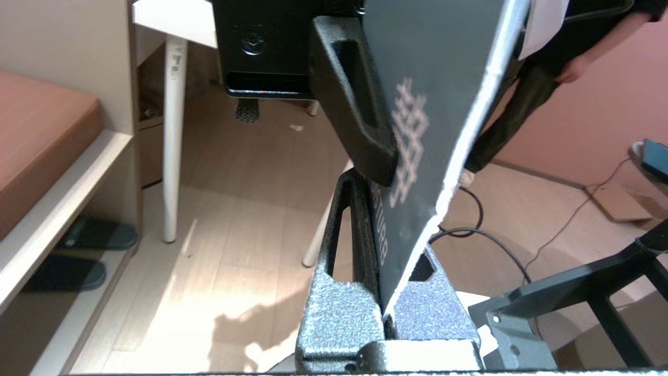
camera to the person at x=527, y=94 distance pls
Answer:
165.9 cm
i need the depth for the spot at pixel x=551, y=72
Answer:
156.2 cm
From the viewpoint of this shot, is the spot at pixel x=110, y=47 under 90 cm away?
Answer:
Yep
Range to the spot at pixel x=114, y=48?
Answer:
66.0 cm
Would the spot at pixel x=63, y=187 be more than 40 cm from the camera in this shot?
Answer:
Yep
